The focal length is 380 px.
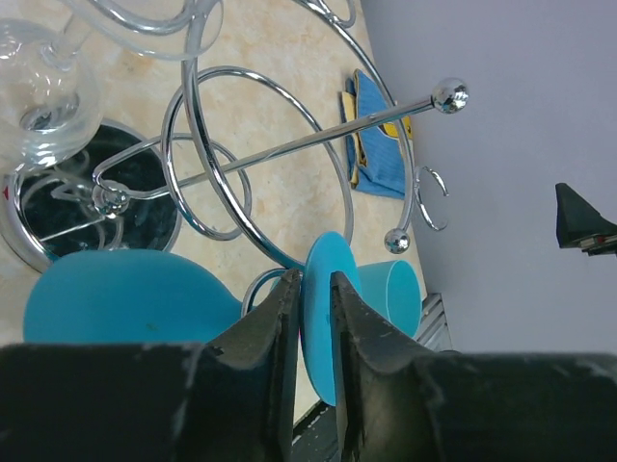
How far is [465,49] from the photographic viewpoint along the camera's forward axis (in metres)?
0.741

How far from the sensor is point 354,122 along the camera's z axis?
174 millimetres

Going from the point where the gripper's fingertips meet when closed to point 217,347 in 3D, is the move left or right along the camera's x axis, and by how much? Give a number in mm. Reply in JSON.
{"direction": "left", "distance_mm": 20}

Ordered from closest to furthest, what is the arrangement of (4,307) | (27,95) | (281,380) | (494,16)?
(281,380)
(27,95)
(4,307)
(494,16)

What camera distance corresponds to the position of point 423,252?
88.3cm

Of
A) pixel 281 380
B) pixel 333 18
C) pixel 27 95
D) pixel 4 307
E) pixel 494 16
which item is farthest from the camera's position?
pixel 494 16

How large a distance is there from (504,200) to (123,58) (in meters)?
0.700

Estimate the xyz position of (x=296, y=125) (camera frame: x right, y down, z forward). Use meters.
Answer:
(-0.025, -0.157, 0.555)

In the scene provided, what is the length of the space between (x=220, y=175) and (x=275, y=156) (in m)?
0.074

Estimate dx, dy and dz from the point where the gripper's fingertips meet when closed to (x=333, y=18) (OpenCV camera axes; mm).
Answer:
(10, -141, 64)

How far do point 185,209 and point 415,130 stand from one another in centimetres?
72.7

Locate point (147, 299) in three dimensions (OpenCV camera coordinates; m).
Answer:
(-0.080, 0.033, 0.180)

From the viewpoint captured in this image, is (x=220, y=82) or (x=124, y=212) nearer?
(x=124, y=212)

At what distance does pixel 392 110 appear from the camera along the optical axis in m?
0.162

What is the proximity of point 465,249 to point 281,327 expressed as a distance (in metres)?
0.809

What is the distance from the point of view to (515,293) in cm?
78.0

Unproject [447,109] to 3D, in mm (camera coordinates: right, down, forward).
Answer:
(53, -48, 148)

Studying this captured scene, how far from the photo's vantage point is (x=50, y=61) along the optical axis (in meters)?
0.177

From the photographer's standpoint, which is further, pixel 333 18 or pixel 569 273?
pixel 569 273

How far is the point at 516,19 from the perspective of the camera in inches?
26.81

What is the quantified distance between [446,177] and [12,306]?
764 millimetres

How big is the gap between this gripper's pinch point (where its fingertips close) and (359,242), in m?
0.504

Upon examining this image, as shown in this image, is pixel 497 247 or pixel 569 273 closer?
pixel 569 273

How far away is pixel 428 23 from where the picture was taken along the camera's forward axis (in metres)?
0.772

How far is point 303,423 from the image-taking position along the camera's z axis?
48.4 centimetres

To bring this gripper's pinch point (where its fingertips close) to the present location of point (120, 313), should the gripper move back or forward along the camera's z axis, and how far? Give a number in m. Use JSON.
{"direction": "forward", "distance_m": 0.028}

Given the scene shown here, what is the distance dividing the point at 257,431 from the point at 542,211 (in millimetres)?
799
